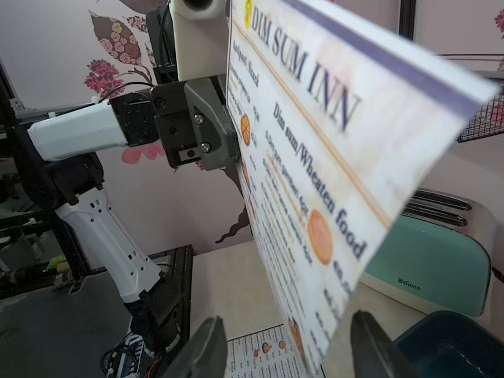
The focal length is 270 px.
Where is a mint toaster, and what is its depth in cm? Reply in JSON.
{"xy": [429, 266], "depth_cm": 53.6}
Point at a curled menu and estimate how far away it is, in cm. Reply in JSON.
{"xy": [351, 108], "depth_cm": 6.5}
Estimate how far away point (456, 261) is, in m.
0.50
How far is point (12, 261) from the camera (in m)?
0.81
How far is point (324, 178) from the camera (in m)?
0.08
